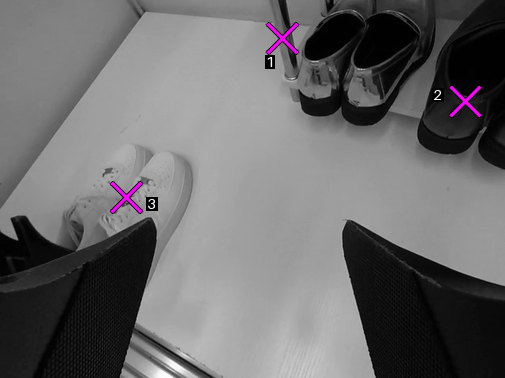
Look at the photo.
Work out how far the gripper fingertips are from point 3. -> 418 millimetres
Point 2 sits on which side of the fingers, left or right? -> right
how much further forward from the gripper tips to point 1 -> 410 millimetres
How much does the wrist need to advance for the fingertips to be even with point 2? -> 217 millimetres
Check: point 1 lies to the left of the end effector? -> no
